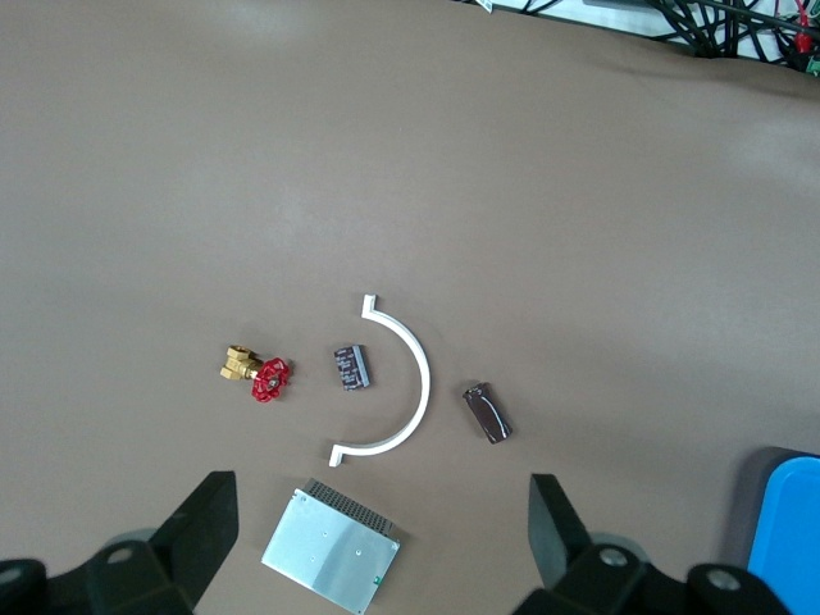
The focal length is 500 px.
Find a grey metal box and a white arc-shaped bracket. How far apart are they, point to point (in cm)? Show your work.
Grey metal box: at (331, 545), depth ≈ 54.3 cm
White arc-shaped bracket: at (342, 449), depth ≈ 55.2 cm
Gap across the image ≈ 10.5 cm
Depth gap = 55.2 - 54.3 = 0.9 cm
Total distance = sqrt(gap across the image^2 + depth gap^2) = sqrt(10.5^2 + 0.9^2) = 10.5 cm
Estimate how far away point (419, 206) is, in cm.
55.4
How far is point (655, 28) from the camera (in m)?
0.522
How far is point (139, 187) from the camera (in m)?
0.583
